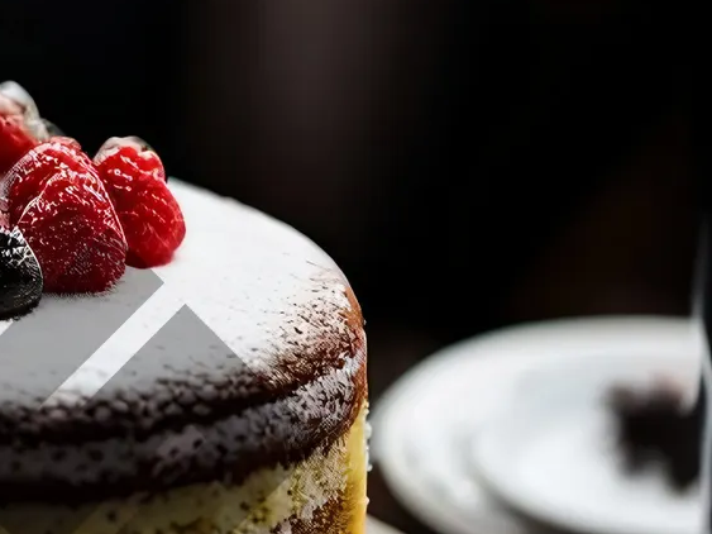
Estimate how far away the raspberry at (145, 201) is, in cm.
52.6
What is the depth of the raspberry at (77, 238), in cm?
51.3
